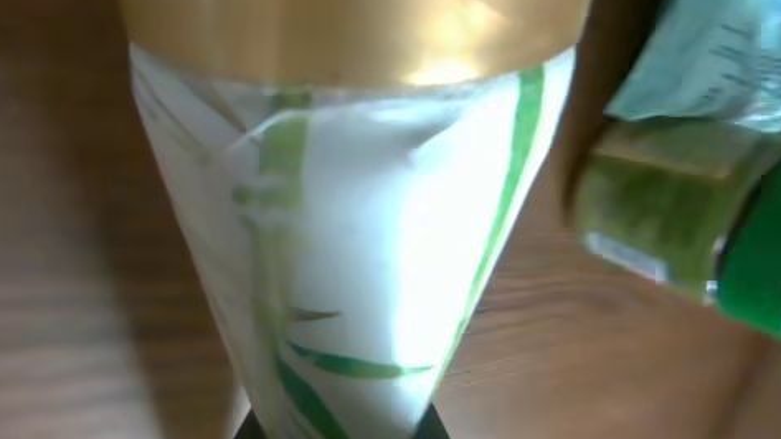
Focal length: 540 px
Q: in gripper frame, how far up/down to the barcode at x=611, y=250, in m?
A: Move the gripper 0.035 meters down.
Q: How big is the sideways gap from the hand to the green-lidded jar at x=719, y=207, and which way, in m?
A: That's 0.127 meters to the right.
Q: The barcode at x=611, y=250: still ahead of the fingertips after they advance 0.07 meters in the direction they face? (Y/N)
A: Y
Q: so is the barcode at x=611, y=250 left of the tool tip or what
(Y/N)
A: N
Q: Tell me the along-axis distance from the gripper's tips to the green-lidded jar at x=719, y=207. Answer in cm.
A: I'd say 9.0 centimeters.
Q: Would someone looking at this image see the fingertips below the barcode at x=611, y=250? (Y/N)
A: Y.
